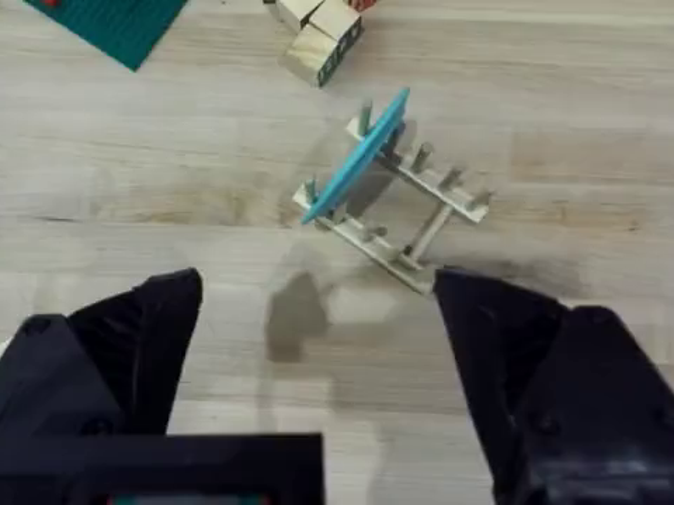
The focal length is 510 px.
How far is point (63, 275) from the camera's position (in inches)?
15.81

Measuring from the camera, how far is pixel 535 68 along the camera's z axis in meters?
0.426

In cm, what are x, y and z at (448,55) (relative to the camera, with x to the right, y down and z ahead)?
(9.2, -16.3, 42.6)

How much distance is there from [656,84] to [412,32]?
202 millimetres

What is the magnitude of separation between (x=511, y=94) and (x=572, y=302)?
0.173 m

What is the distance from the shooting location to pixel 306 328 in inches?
15.69

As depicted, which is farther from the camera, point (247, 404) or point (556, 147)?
point (556, 147)

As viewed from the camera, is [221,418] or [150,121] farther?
[150,121]

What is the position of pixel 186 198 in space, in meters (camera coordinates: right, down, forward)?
(-0.122, -0.044, 0.410)

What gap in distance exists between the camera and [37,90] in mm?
419

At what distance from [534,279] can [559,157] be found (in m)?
0.101

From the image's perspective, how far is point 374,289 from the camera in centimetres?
40.3

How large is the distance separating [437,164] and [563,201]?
103mm

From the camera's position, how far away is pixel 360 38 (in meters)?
0.427

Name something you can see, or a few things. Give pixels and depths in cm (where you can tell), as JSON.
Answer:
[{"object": "dish rack", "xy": [410, 211], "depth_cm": 41.0}, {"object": "teal plate", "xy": [351, 157]}]

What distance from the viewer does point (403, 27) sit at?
1.407ft

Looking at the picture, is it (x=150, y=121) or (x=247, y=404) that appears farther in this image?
(x=150, y=121)

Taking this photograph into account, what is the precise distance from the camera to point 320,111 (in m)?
0.419
